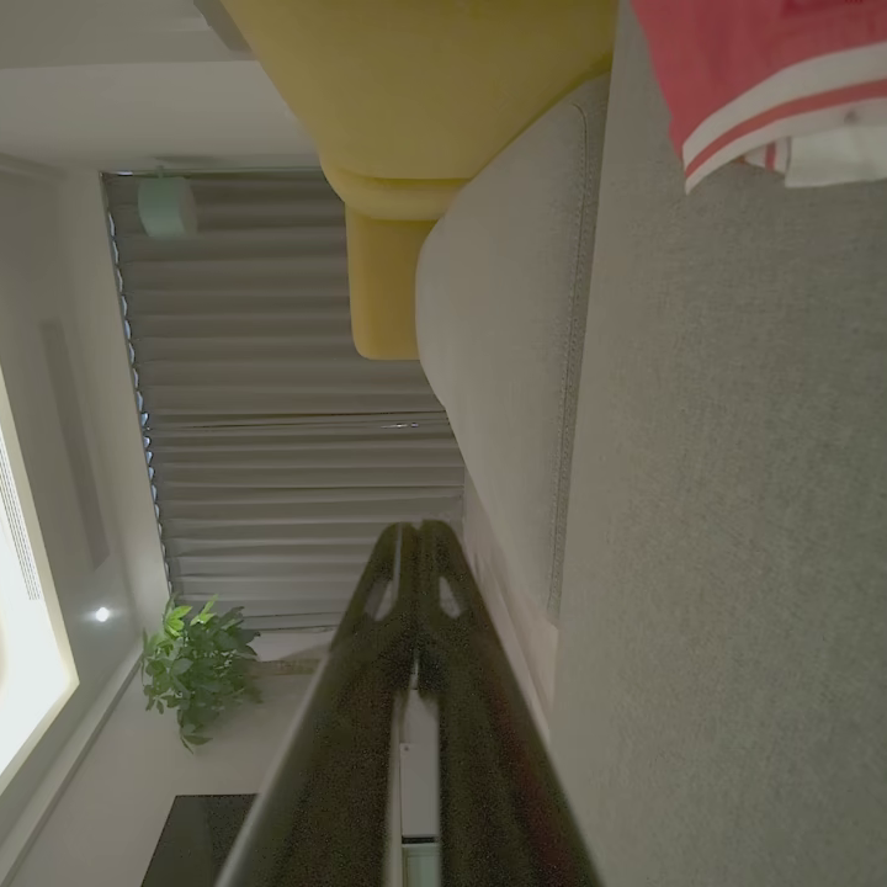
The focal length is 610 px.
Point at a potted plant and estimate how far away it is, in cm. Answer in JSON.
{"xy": [198, 654], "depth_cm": 334.7}
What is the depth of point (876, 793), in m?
0.148
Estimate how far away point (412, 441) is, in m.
3.803
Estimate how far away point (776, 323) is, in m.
0.182
